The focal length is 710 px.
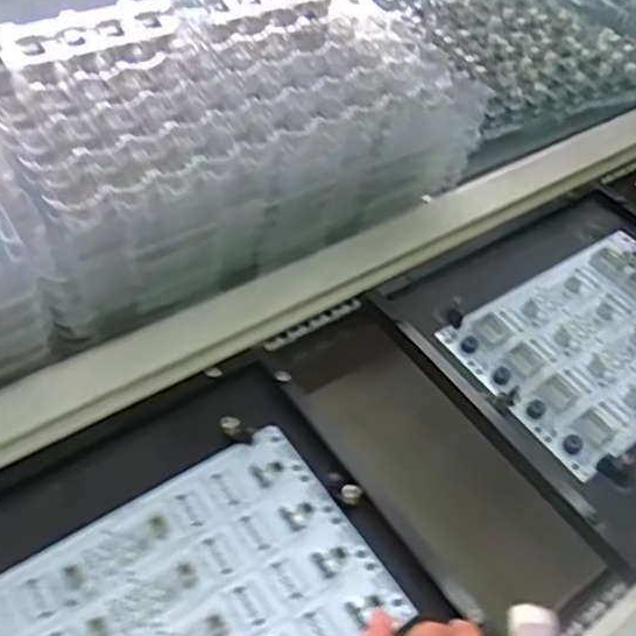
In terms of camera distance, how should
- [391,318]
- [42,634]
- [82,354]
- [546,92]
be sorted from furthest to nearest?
[546,92] → [391,318] → [82,354] → [42,634]

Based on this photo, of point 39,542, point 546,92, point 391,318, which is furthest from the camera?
point 546,92

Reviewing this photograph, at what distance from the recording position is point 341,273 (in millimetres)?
520

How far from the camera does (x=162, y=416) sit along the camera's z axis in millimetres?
422

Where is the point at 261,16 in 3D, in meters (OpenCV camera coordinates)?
(-0.046, -0.243, 0.561)

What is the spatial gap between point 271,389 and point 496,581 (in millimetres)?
194

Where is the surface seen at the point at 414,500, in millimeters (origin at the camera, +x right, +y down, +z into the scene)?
(71, 134, 532)

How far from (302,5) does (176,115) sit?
17.4 cm

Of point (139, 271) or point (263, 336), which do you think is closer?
point (139, 271)

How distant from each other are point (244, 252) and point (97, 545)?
0.202 meters

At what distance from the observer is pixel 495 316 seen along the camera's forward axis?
50.7 centimetres

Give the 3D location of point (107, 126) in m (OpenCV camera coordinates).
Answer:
(-0.138, -0.126, 0.455)

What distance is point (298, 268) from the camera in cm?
50.6

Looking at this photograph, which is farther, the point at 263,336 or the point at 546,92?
the point at 546,92

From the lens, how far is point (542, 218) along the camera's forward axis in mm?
589

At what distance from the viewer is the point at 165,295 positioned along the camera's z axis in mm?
451

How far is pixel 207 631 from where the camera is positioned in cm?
35.2

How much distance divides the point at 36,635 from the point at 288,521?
5.32 inches

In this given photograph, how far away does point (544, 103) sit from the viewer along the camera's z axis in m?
0.680

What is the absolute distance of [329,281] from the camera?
0.511m

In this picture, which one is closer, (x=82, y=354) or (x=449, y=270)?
(x=82, y=354)

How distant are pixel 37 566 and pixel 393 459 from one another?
0.888 ft

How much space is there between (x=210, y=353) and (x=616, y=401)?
26.8 cm
